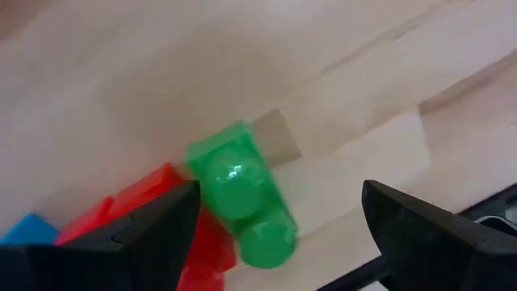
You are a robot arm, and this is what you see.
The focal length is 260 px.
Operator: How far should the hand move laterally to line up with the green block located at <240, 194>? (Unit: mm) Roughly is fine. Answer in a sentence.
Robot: The off-center distance of the green block located at <240, 194> from the gripper centerline is 18 mm to the left.
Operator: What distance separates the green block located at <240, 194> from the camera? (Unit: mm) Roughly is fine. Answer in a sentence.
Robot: The estimated depth of the green block located at <240, 194> from the camera is 104 mm.
